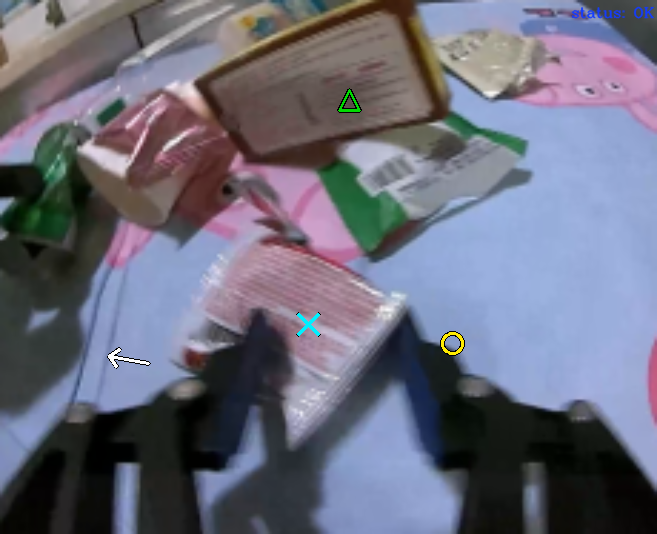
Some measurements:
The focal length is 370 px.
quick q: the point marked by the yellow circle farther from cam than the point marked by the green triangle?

no

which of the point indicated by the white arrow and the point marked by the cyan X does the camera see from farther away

the point indicated by the white arrow

